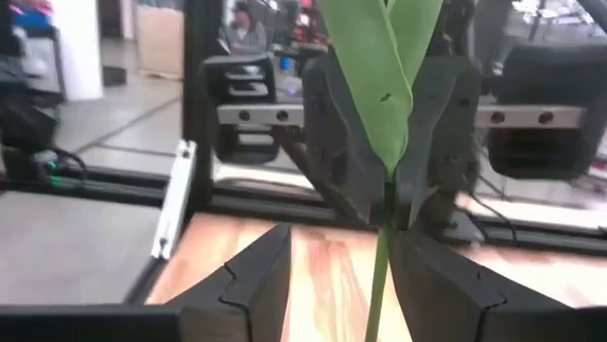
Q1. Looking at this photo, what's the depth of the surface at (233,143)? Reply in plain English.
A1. The image puts the surface at (233,143) at a depth of 19.6 cm.

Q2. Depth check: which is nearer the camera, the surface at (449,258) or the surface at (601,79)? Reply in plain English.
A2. Depth-wise, of the surface at (449,258) and the surface at (601,79), the nearer is the surface at (449,258).

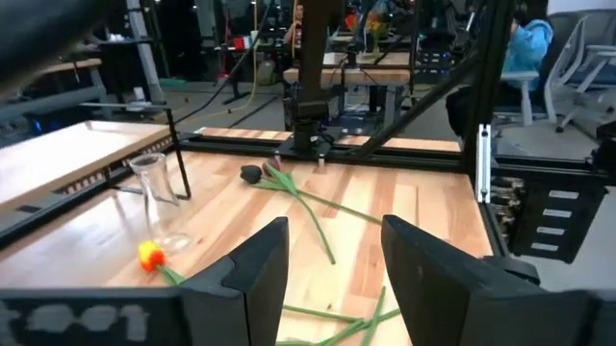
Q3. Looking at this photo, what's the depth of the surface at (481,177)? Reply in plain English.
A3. The image puts the surface at (481,177) at a depth of 55.7 cm.

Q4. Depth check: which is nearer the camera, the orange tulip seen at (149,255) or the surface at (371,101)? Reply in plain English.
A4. Depth-wise, of the orange tulip seen at (149,255) and the surface at (371,101), the nearer is the orange tulip seen at (149,255).

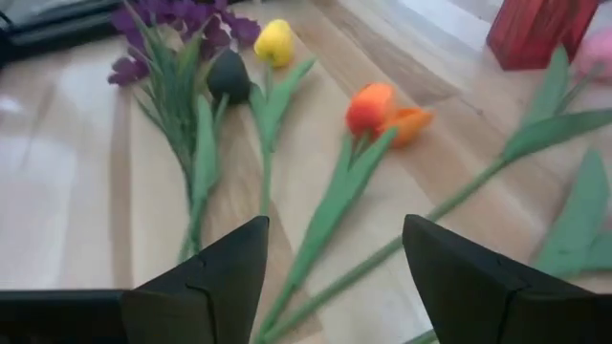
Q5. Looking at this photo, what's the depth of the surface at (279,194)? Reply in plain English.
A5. The image puts the surface at (279,194) at a depth of 20.0 cm.

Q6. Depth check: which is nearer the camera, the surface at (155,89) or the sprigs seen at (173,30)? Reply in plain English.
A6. Depth-wise, of the surface at (155,89) and the sprigs seen at (173,30), the nearer is the surface at (155,89).

